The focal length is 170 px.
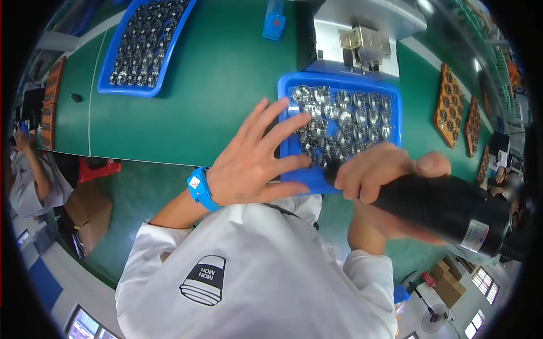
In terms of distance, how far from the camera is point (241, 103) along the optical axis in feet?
0.77

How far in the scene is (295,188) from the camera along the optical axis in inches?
8.91

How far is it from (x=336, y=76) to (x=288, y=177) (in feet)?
0.53

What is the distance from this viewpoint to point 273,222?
0.30 m

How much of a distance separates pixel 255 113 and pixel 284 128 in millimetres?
46

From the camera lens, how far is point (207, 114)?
23.0 cm

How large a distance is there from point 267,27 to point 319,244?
1.202ft

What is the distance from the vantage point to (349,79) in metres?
0.21

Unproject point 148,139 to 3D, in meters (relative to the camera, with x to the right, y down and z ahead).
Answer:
(-0.199, -0.045, 0.222)

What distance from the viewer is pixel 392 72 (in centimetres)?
15.6

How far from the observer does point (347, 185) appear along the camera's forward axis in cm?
14.2

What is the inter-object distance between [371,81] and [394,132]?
9.9 cm

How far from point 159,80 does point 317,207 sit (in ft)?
1.59

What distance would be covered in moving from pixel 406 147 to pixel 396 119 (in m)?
0.05

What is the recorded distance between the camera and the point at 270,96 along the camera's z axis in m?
0.23

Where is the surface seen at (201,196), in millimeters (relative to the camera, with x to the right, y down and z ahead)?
(-95, 39, 215)

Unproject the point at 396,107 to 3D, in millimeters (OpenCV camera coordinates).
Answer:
(212, -104, 230)

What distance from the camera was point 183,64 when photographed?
19.8 centimetres
